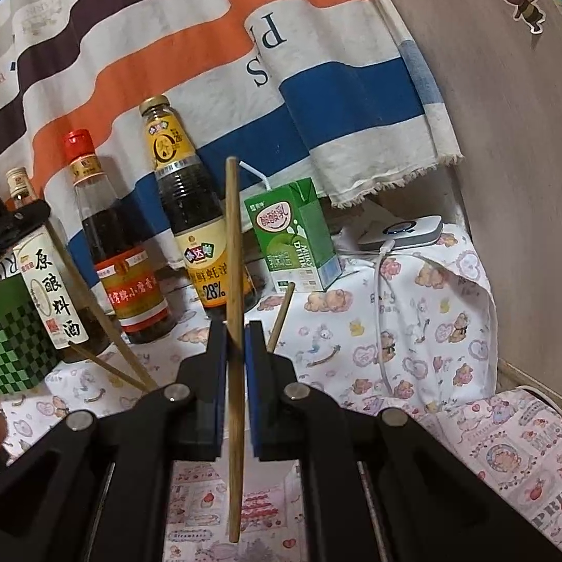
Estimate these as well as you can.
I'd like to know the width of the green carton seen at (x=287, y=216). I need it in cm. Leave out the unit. 7.2
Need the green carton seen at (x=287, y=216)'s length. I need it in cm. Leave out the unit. 10.7
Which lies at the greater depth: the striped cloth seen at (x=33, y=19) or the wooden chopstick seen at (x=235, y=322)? striped cloth
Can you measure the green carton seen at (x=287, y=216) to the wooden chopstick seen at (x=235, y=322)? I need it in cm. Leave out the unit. 20.0
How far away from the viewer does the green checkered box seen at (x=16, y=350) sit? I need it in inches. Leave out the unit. 11.5
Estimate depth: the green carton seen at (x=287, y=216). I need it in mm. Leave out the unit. 299
